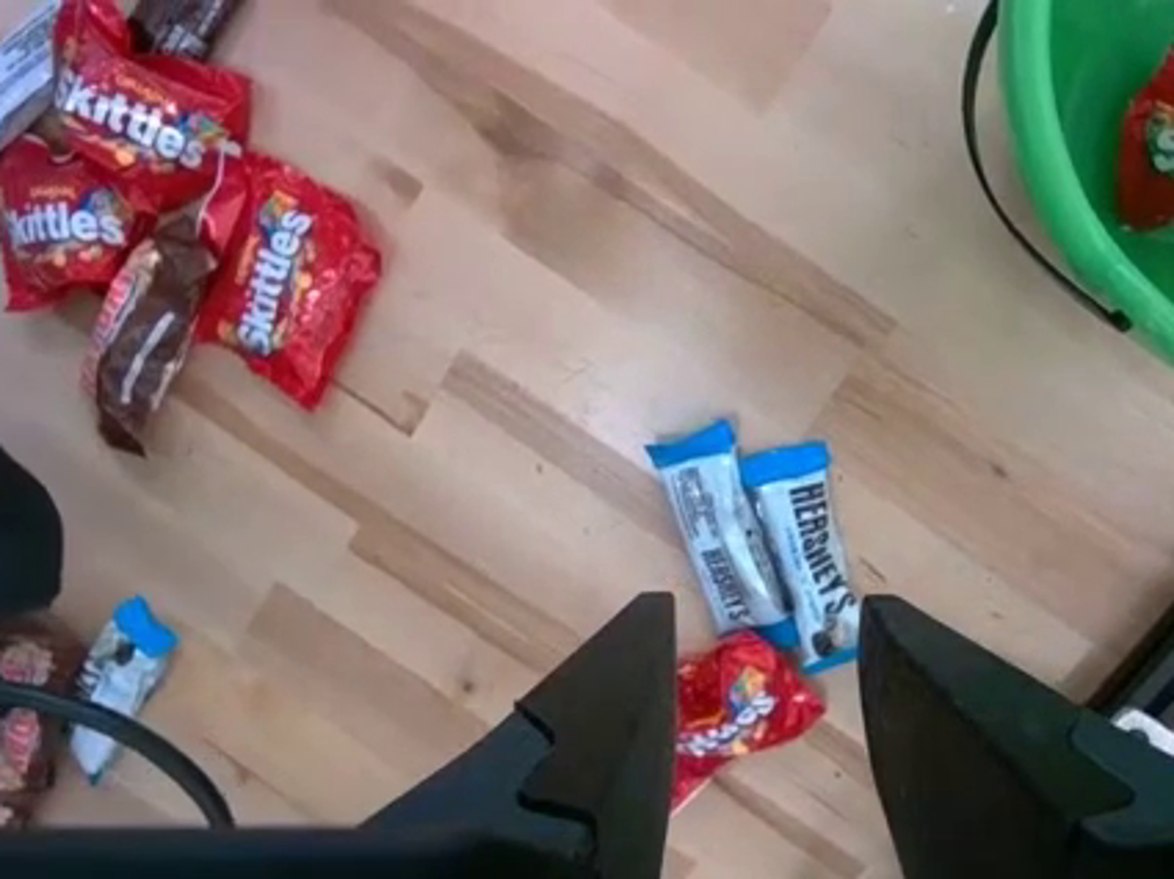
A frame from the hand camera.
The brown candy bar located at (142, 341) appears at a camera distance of 0.347m.
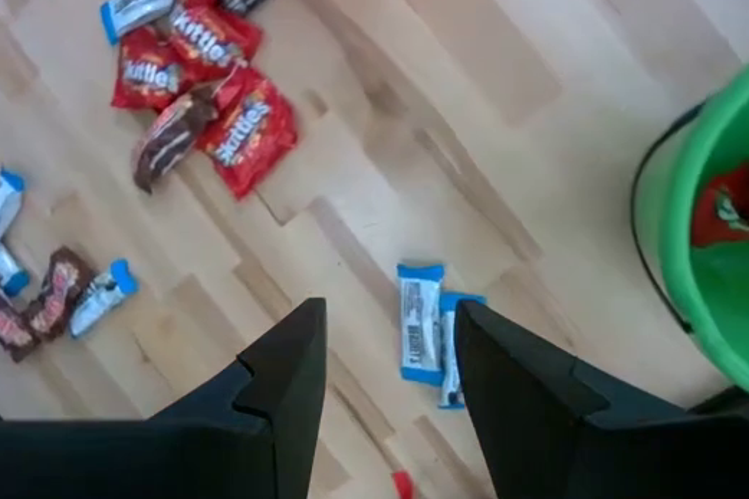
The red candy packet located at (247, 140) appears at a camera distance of 0.354m.
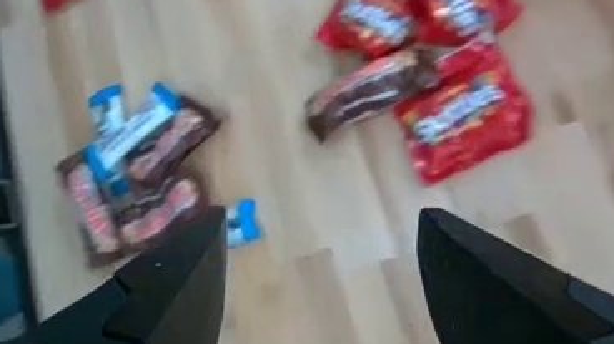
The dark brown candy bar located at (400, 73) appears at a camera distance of 0.352m.
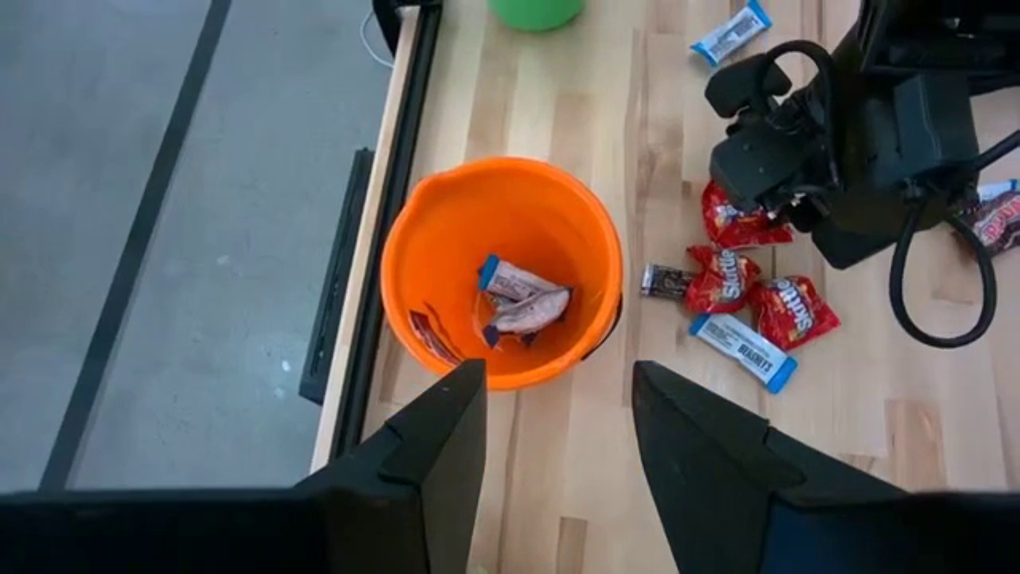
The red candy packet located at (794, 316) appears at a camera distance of 0.438m.
